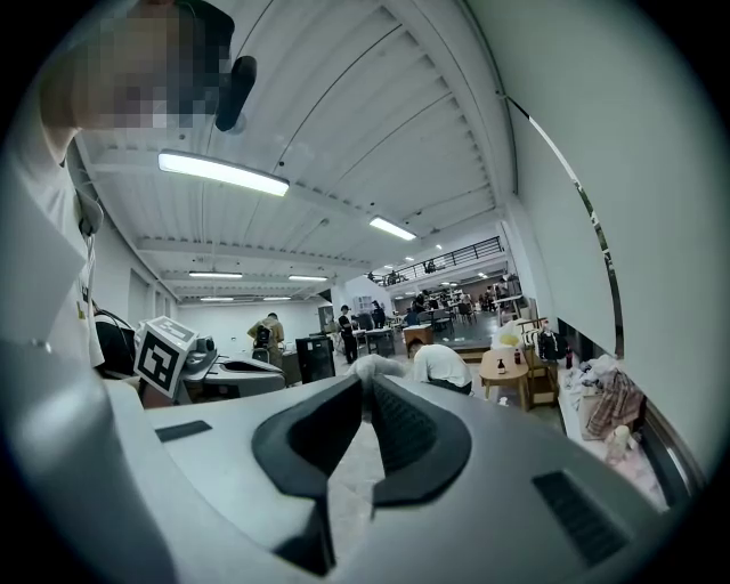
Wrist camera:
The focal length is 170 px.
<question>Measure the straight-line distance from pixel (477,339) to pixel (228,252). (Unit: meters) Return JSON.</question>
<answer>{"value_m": 5.60}</answer>
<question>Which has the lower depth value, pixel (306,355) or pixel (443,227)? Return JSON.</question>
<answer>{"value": "pixel (306,355)"}</answer>
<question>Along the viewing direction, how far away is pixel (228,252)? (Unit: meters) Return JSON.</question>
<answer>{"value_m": 2.74}</answer>
